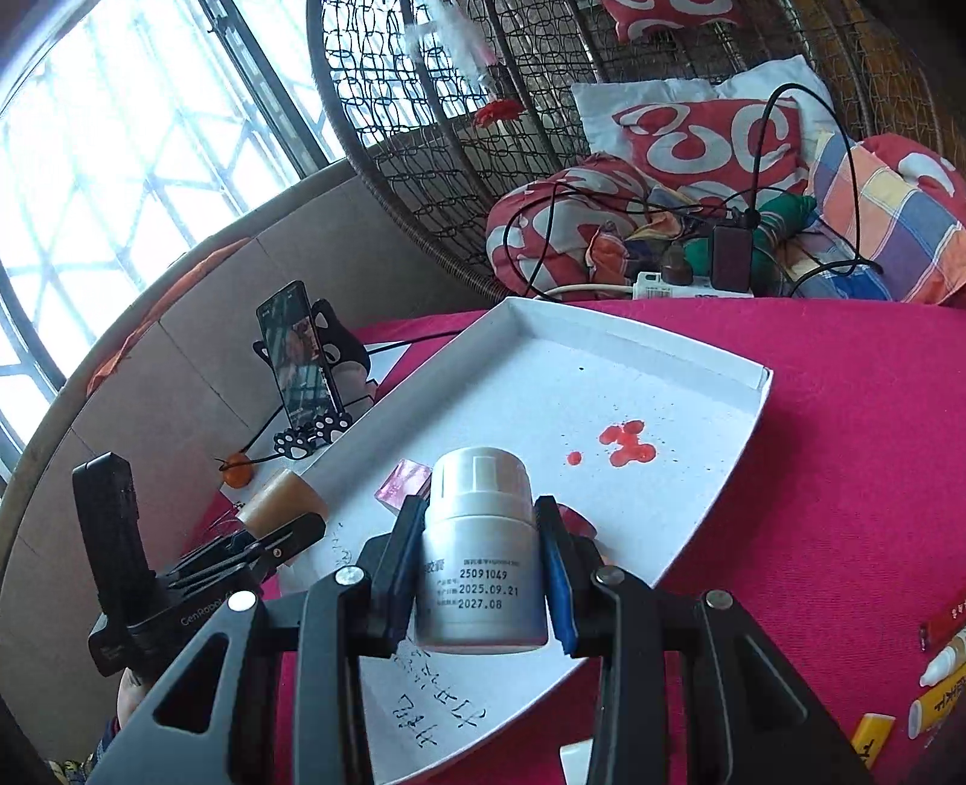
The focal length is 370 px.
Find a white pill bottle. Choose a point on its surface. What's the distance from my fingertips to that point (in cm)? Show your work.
Where the fingertips would meet: at (481, 511), depth ≈ 12.9 cm
White pill bottle: at (481, 576), depth ≈ 7.9 cm
Ahead = object depth − fingertip depth = 7.9 − 12.9 = -5.0 cm
Right of the fingertips ≈ 0.0 cm
Down from the fingertips ≈ 0.2 cm
Total distance = √(ahead² + right² + down²) = √((-5.0)² + 0.0² + 0.2²) = 5.0 cm
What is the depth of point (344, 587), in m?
0.069
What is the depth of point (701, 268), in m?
0.320
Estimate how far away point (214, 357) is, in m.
0.424
